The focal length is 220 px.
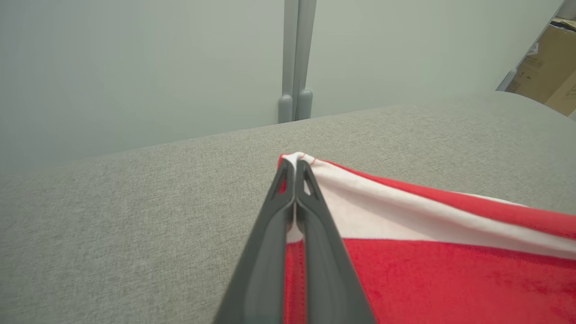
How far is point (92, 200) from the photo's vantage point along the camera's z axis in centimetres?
13.9

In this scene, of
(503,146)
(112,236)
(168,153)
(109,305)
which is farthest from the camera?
(503,146)

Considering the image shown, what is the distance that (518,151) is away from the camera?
0.216m

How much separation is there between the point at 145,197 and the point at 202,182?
39 millimetres

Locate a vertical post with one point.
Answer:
(299, 67)

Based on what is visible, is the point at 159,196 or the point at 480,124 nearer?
the point at 159,196

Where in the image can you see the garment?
(428,252)

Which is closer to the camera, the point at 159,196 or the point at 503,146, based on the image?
the point at 159,196

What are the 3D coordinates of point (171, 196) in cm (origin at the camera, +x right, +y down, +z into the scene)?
(-8.1, 2.8, 15.3)

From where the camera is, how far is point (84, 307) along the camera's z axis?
99 mm

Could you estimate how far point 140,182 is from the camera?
0.511 feet

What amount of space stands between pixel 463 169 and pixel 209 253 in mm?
218

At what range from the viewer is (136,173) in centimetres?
16.1

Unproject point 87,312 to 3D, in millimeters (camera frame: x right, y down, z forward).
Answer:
(-97, 75, 98)

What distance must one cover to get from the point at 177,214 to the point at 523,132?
1.200 ft

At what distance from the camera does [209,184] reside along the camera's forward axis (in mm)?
166

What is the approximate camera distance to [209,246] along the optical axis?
0.136m

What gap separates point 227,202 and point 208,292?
0.058 m

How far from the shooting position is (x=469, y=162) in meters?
0.197
